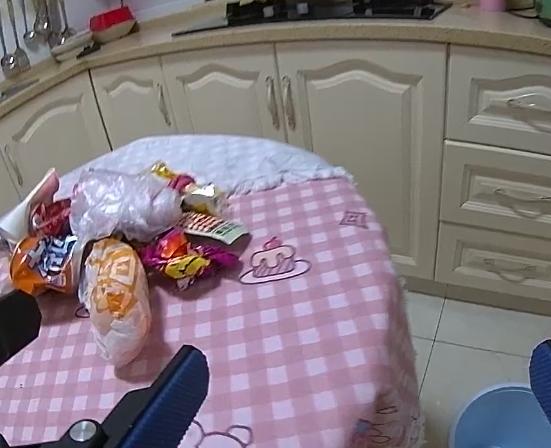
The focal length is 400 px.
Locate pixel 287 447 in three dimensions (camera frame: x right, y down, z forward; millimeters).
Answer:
(1, 117, 187)

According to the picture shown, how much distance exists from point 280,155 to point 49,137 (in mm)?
1116

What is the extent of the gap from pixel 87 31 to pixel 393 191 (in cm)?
159.9

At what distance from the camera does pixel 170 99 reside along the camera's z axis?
3.773ft

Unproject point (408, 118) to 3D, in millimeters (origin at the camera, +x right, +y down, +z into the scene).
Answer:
(287, -238, 827)

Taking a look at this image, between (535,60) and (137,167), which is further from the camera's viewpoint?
(535,60)

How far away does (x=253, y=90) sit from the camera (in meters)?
0.992

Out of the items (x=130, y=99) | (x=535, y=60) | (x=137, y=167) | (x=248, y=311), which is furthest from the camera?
(x=130, y=99)

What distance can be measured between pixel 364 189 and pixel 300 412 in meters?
0.852

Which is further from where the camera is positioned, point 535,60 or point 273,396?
point 535,60

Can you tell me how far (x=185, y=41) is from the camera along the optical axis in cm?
99.6

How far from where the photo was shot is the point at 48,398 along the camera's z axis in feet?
0.786

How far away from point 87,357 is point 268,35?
0.818 meters

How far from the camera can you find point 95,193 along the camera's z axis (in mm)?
329

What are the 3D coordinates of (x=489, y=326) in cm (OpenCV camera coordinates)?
(59.8, 29.6, 98.8)

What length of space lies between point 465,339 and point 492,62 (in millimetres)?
736

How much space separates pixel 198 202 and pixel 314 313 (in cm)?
17.1

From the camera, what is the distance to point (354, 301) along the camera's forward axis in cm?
26.2

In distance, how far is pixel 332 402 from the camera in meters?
0.204

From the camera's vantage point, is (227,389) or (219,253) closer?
(227,389)

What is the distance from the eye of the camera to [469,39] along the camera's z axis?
2.139 feet

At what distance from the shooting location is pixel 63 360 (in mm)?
267

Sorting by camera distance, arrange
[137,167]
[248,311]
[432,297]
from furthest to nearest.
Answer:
[432,297], [137,167], [248,311]
